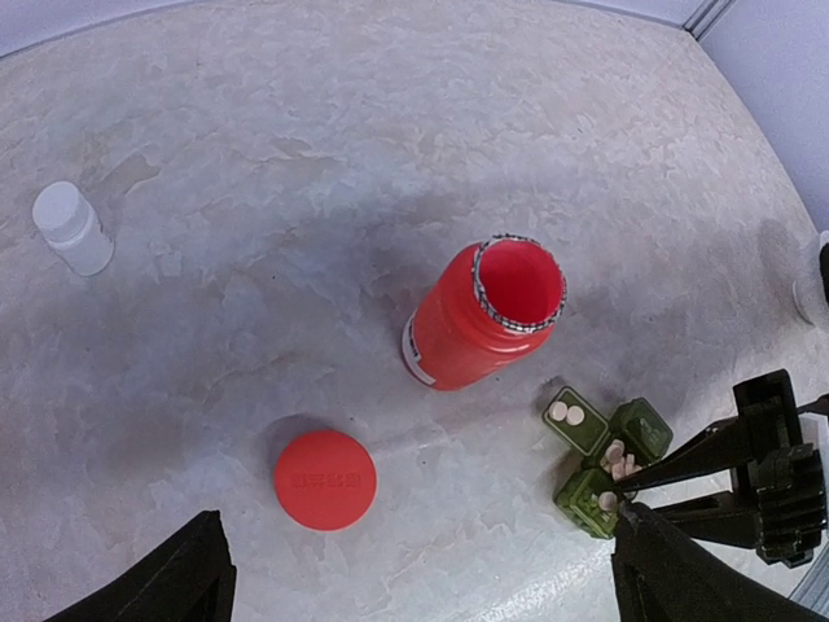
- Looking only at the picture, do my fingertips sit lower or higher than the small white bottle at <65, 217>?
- Lower.
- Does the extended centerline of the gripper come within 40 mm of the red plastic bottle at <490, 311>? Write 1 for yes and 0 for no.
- 1
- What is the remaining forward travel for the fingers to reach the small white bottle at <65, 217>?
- 121 mm.
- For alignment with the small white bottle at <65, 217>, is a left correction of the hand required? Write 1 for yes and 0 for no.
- 1
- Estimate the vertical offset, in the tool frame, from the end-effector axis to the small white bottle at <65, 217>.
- Up by 51 mm.
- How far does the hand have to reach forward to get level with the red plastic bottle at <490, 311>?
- 89 mm.
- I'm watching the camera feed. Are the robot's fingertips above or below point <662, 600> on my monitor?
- Above.
